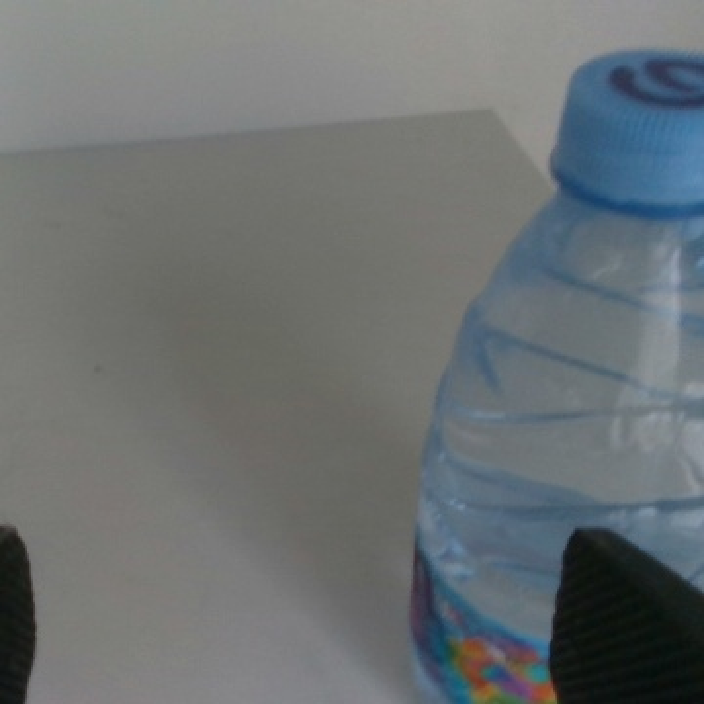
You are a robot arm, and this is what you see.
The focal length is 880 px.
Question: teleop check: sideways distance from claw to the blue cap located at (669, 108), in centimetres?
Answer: right 6.0 centimetres

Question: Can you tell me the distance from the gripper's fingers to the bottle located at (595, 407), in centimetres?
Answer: roughly 7.6 centimetres

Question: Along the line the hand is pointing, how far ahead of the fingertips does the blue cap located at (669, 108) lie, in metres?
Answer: roughly 0.046 metres

